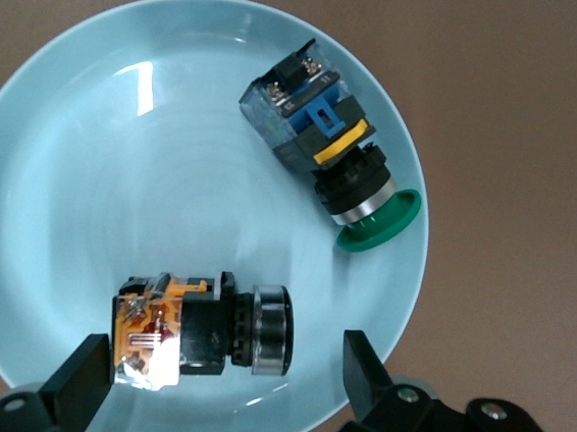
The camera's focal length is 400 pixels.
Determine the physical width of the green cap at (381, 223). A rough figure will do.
roughly 1cm
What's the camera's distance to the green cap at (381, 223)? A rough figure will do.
Around 16cm.
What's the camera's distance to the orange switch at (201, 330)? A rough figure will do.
The camera is 14cm from the orange switch at (201, 330).
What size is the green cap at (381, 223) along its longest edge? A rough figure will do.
Approximately 4cm.
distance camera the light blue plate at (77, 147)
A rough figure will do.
Roughly 16cm.
